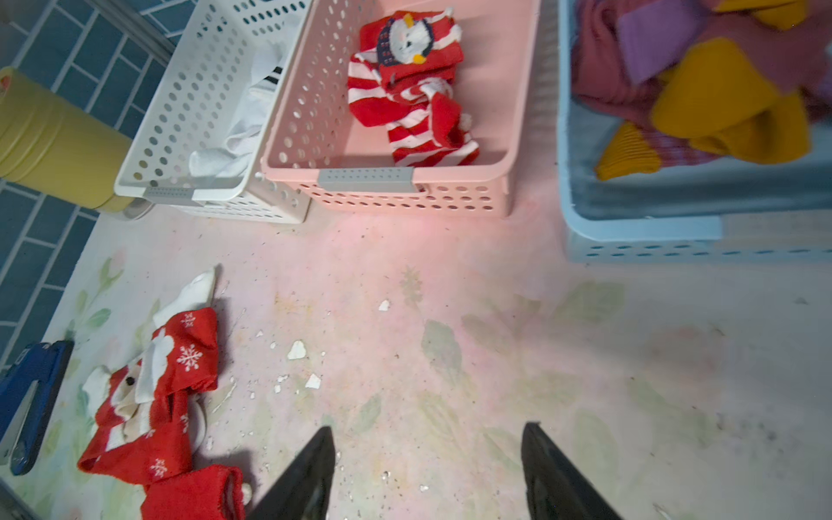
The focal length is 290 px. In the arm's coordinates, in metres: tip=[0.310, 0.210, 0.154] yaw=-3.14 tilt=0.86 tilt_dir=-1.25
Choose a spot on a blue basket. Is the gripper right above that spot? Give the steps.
Blue basket: pixel (758, 219)
Spot straight below the gripper: (484, 403)
Gap right in the picture ~ 0.138 m
Gap up in the picture ~ 0.081 m
Picture right, in the arm's axes = (cos(yaw), sin(yaw)) = (cos(-3.14), sin(-3.14)) = (-1.000, -0.002)
Picture up, in the arm's axes = (-sin(yaw), cos(yaw)) = (0.002, -1.000)
Move = gap right * picture right + gap up * picture up = 0.138 * (-1.000, -0.002) + 0.081 * (0.002, -1.000) = (-0.138, -0.081) m
New position = tip + move = (0.310, 0.210) + (-0.138, -0.081) = (0.172, 0.129) m
Length of the move = sqrt((-0.138)**2 + (-0.081)**2) = 0.160 m
Lined up (within 0.02 m)? 0.160 >= 0.02, so no
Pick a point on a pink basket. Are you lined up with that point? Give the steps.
Pink basket: pixel (319, 139)
Spot straight below the gripper: (484, 403)
Gap right in the picture ~ -0.149 m
Gap up in the picture ~ 0.234 m
Picture right, in the arm's axes = (cos(yaw), sin(yaw)) = (cos(-3.14), sin(-3.14)) = (-1.000, -0.002)
Picture up, in the arm's axes = (-sin(yaw), cos(yaw)) = (0.002, -1.000)
Move = gap right * picture right + gap up * picture up = -0.149 * (-1.000, -0.002) + 0.234 * (0.002, -1.000) = (0.149, -0.234) m
New position = tip + move = (0.310, 0.210) + (0.149, -0.234) = (0.459, -0.024) m
Length of the move = sqrt(0.149**2 + (-0.234)**2) = 0.277 m
Lined up (within 0.02 m)? 0.277 >= 0.02, so no
